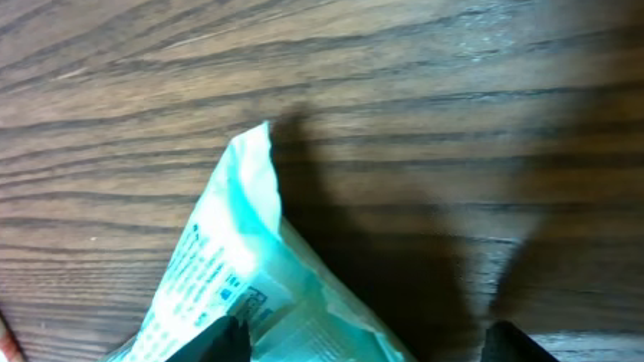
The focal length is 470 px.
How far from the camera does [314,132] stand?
0.332ft

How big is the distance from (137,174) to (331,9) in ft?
0.241

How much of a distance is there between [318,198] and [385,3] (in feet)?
0.148

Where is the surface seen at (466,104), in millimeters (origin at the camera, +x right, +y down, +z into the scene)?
(27, -14, 84)

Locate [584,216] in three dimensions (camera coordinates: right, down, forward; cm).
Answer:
(4.9, 0.7, 8.2)

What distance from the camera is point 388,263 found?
10.5 centimetres

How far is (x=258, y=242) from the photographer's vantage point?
10.0 cm

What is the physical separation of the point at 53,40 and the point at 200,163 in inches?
1.99

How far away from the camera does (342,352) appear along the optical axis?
0.096 metres

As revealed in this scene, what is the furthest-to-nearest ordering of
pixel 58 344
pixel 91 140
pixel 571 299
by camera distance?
pixel 58 344
pixel 91 140
pixel 571 299

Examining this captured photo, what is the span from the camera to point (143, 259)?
145mm

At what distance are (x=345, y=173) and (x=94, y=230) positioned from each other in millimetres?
91

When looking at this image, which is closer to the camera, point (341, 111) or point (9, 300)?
point (341, 111)

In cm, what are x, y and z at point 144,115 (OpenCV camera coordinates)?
(-4.4, -1.7, 12.2)

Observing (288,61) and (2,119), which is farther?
(2,119)

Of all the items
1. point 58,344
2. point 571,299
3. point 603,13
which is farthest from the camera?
point 58,344

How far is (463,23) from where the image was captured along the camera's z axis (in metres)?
0.079

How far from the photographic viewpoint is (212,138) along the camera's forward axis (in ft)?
0.377

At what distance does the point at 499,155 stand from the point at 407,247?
0.029 m

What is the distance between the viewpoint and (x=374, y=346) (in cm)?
9.6

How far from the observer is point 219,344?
8.3 cm

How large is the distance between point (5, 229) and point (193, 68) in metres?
0.110
